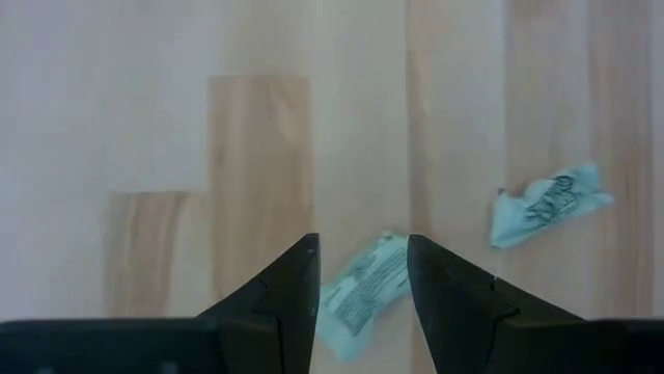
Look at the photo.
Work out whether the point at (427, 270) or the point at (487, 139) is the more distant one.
The point at (487, 139) is the more distant one.
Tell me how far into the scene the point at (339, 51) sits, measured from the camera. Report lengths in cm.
It's 14.6 centimeters away.
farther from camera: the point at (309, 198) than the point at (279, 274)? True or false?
True
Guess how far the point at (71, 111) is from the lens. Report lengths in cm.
The depth is 13.5 centimeters.
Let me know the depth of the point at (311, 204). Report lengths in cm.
14.6 centimeters.
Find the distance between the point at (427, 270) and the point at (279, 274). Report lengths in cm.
Roughly 3.8 centimeters in a straight line.
